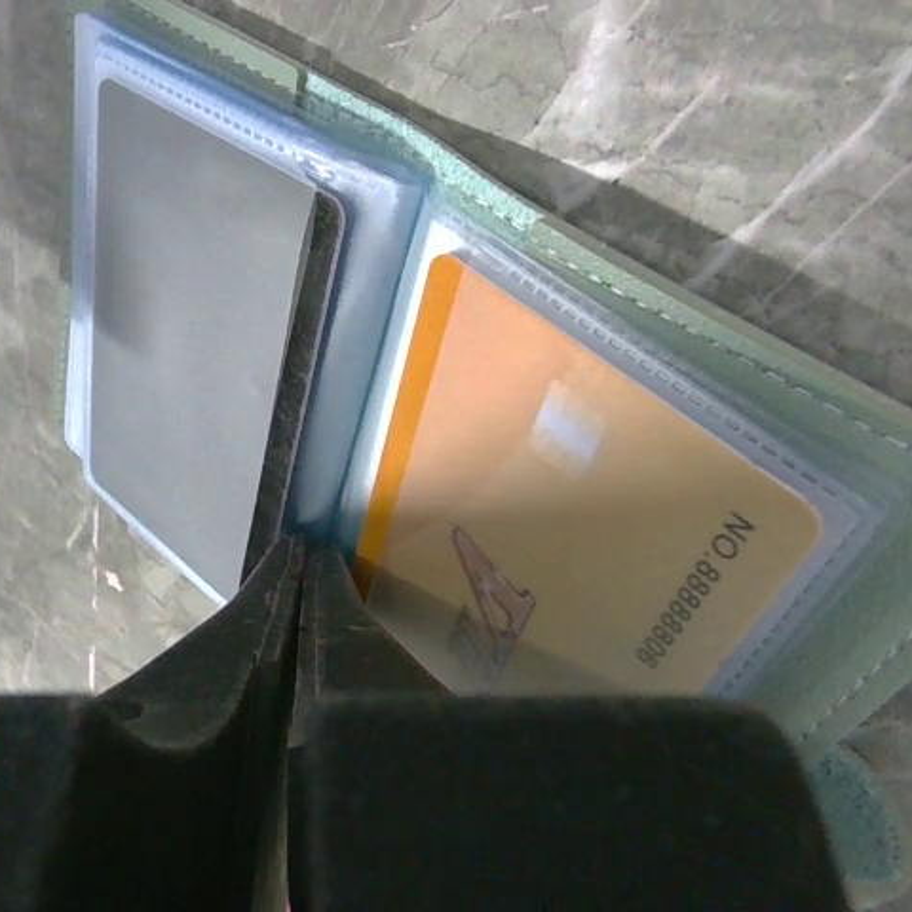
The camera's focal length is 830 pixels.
Input: In a Ken Burns effect going from the thin credit card at pixel (582, 550) to the grey card at pixel (202, 213), does the view drift right or left?
Output: Left
Input: Treating the picture as a map oriented with north at the top, which is further south: the grey card at pixel (202, 213) or the thin credit card at pixel (582, 550)?
Output: The thin credit card
Input: If you numbered the thin credit card at pixel (582, 550) and the grey card at pixel (202, 213) from left to right, which would get number 1: the thin credit card at pixel (582, 550) or the grey card at pixel (202, 213)?
Output: The grey card
